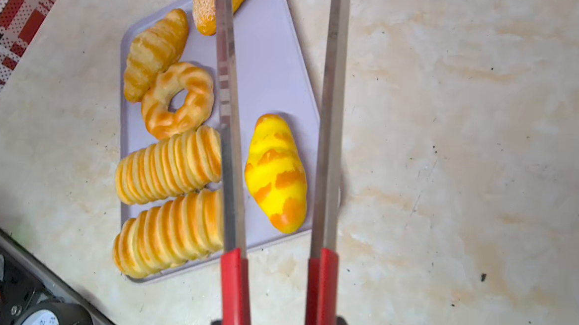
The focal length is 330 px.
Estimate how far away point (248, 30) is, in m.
0.452
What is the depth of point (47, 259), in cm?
45.1
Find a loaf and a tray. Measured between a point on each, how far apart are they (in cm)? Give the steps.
Loaf: pixel (157, 48), depth ≈ 45.1 cm
Tray: pixel (273, 73), depth ≈ 41.4 cm
Gap across the image ≈ 16.2 cm
Depth gap = 45.1 - 41.4 = 3.7 cm
Distance = √(gap across the image² + depth gap²) = √(16.2² + 3.7²) = 16.6 cm
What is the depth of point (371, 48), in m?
0.380
